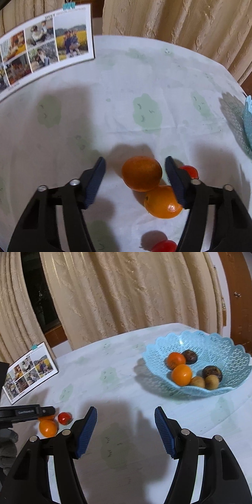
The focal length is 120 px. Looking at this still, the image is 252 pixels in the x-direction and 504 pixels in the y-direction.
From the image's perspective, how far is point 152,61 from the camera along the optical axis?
256 millimetres

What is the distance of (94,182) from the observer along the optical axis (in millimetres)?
83

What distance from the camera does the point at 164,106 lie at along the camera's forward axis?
7.20 inches

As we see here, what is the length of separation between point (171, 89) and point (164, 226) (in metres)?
0.22

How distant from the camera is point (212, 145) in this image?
155 millimetres

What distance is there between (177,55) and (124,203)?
40.3 cm

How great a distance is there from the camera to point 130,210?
0.340 feet

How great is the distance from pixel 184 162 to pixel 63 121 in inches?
6.78

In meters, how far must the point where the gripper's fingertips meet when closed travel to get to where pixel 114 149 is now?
0.03

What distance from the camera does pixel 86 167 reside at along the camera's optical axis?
124 mm

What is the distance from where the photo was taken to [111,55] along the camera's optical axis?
25.1cm

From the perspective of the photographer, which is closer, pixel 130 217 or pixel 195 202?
pixel 195 202

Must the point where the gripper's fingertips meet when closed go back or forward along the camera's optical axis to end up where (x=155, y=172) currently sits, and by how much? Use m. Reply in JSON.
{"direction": "back", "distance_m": 0.031}

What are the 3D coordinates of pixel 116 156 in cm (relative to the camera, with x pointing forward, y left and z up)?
(13.4, 1.1, -3.5)

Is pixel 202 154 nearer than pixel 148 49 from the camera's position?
Yes

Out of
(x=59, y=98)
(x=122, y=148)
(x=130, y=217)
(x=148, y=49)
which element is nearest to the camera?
(x=130, y=217)

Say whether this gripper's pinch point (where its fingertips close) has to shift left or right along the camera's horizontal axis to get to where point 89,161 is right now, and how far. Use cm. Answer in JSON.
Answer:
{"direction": "left", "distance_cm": 5.1}

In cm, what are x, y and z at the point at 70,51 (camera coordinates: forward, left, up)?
(19.7, 12.2, 15.6)

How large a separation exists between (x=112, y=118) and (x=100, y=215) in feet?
0.40

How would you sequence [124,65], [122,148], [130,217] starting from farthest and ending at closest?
[124,65]
[122,148]
[130,217]

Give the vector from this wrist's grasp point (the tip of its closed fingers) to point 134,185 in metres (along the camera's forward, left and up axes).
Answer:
(-0.034, 0.003, -0.015)

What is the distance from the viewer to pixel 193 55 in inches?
12.79

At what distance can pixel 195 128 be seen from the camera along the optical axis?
0.17m

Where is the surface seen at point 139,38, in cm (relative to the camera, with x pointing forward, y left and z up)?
(28.4, -3.5, 26.1)

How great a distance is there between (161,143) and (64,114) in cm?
13.9

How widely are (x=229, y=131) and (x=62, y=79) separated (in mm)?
347
